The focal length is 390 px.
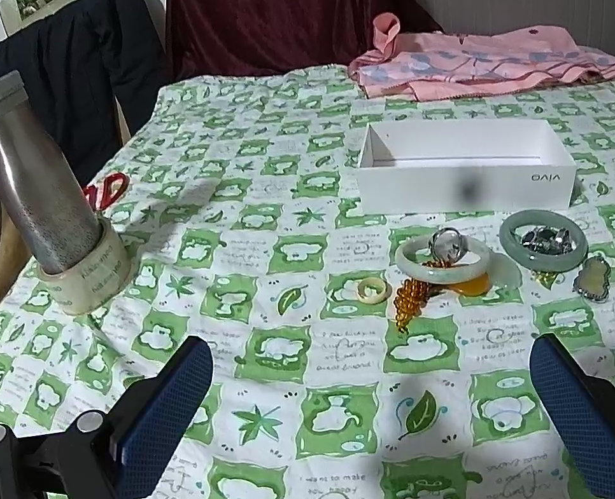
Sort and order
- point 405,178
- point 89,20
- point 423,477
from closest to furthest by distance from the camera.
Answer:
point 423,477
point 405,178
point 89,20

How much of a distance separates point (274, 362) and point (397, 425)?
3.46 inches

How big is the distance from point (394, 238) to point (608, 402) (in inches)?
9.81

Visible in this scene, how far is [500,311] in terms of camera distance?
9.11 inches

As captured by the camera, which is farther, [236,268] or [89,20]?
[89,20]

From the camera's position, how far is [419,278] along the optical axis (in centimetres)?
24.7

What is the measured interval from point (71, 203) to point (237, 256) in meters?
0.156

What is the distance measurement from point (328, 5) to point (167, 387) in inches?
28.35

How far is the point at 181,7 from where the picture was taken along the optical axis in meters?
0.662

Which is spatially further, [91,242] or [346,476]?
[91,242]

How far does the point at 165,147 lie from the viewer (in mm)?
564

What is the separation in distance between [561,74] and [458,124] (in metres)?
0.327

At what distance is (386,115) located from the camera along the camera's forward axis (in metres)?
0.485

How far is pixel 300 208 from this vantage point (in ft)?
1.183

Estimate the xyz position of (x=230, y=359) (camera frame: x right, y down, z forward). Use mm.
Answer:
(-52, 73, 251)

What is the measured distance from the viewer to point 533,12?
69.6cm

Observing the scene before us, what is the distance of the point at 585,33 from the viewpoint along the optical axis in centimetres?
68.4

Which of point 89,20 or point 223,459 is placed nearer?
point 223,459

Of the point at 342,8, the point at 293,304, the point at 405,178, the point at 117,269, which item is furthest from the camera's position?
the point at 342,8

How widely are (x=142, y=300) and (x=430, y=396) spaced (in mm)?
239

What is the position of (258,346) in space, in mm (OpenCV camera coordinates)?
(-34, 64, 256)

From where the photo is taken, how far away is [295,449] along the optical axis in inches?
7.68

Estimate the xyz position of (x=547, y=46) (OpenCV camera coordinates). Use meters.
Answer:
(0.492, -0.434, 0.632)
